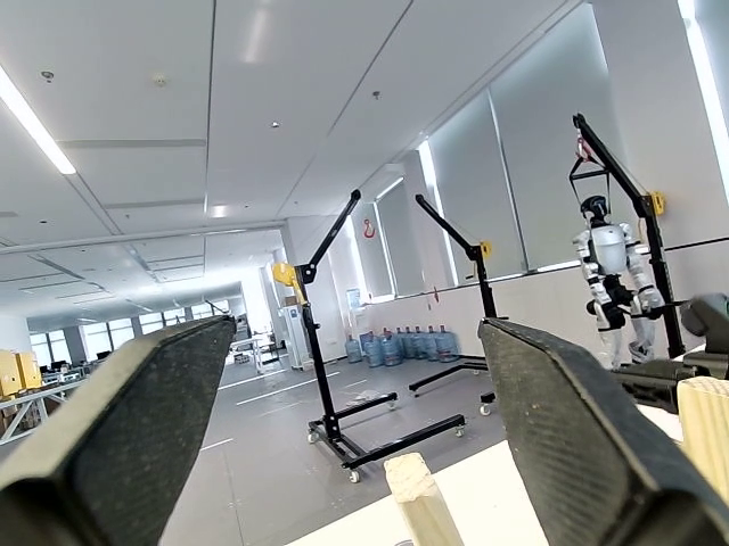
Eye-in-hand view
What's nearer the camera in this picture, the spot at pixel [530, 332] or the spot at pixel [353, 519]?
The spot at pixel [530, 332].

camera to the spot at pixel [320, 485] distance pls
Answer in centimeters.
195 centimeters.

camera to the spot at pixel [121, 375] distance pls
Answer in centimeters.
6 centimeters.

